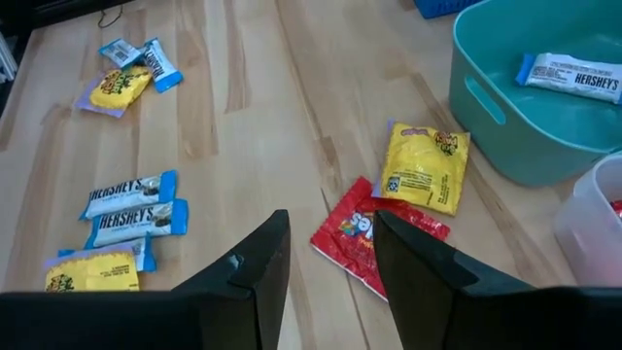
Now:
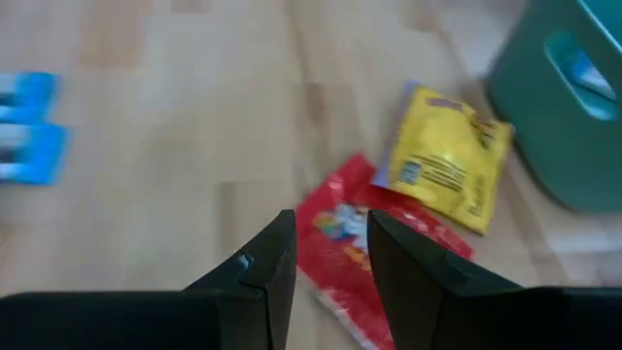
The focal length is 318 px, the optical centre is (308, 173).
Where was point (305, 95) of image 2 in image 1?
[321, 146]
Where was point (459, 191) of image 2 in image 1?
[428, 189]
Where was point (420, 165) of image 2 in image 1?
[399, 178]
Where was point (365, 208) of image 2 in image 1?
[370, 212]
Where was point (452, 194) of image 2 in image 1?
[424, 192]
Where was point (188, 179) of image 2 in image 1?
[258, 215]
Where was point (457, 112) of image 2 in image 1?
[422, 135]
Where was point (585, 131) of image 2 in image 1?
[500, 133]
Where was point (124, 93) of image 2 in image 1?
[213, 171]
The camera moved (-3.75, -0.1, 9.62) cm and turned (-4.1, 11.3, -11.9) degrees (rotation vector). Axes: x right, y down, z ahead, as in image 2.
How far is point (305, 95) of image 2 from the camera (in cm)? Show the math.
In image 1: (321, 146)
Lens distortion: small
Without the rotation = (321, 146) rotated by (4.1, -11.3, 11.9) degrees = (266, 119)
Shift in x = 266 − 305 = -39 px
Pixels from centre = 266 − 308 = -42 px
Depth = (focal length × move right − pixels from centre × move ahead) ÷ shift = (318 × (-3.75) − (-42) × 9.62) ÷ (-39) = (-1192.5 − (-404.04)) ÷ (-39) = -788.46 ÷ (-39) = 20.2 cm
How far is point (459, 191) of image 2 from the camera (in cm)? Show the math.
In image 1: (428, 189)
Lens distortion: small
Without the rotation = (428, 189) rotated by (4.1, -11.3, 11.9) degrees = (357, 183)
Shift in x = 357 − 459 = -102 px
Pixels from centre = 357 − 308 = 49 px
Depth = (focal length × move right − pixels from centre × move ahead) ÷ shift = (318 × (-3.75) − 49 × 9.62) ÷ (-102) = (-1192.5 − 471.38) ÷ (-102) = -1663.88 ÷ (-102) = 16.3 cm
